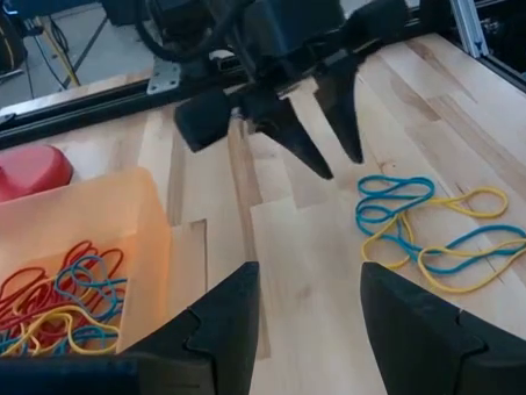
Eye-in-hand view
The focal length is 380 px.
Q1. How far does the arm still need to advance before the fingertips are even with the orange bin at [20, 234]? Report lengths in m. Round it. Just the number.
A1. 0.23

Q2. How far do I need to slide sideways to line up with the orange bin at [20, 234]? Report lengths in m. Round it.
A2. 0.26 left

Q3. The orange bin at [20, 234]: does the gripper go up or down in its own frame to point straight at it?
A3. down

